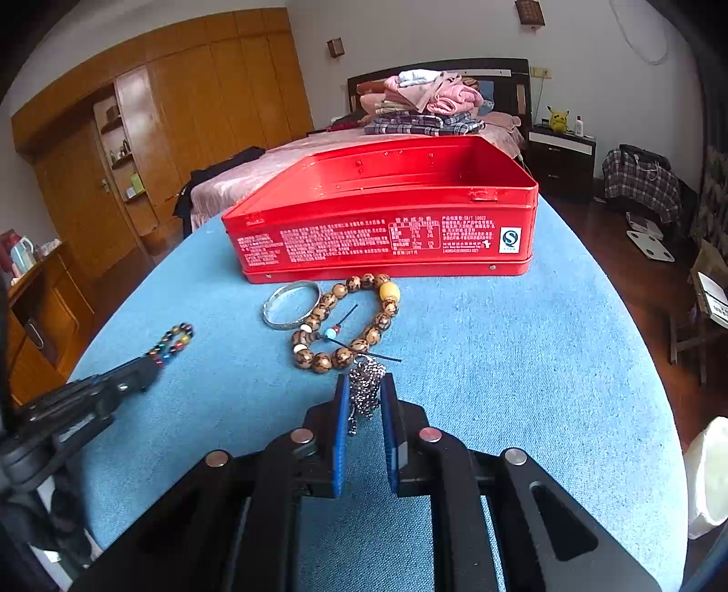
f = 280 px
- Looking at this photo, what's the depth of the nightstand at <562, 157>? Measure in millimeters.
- 1274 mm
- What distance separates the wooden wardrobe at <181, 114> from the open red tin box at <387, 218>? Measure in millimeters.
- 3374 mm
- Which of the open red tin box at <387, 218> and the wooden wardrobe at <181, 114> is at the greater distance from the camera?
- The wooden wardrobe
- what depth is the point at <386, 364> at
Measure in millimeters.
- 151 mm
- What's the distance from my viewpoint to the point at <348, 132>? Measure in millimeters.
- 1696 mm
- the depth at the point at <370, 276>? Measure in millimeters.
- 198 mm
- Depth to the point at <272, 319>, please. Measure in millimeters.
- 201 mm
